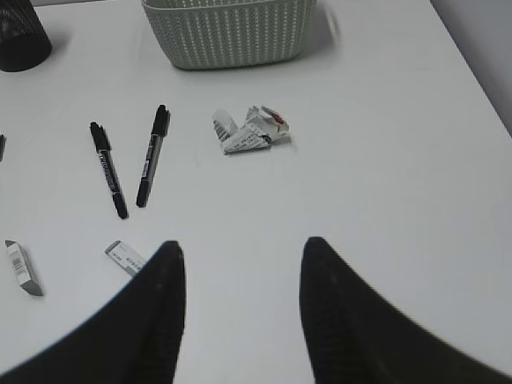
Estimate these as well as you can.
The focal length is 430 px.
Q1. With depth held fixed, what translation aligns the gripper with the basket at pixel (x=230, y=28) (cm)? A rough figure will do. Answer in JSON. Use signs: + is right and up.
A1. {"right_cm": -1, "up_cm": 3}

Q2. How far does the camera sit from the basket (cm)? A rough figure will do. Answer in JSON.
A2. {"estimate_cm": 48}

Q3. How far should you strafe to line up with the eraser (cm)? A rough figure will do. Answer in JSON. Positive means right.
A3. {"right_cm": -10}

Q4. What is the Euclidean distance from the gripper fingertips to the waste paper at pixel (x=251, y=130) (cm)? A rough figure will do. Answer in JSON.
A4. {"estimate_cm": 33}

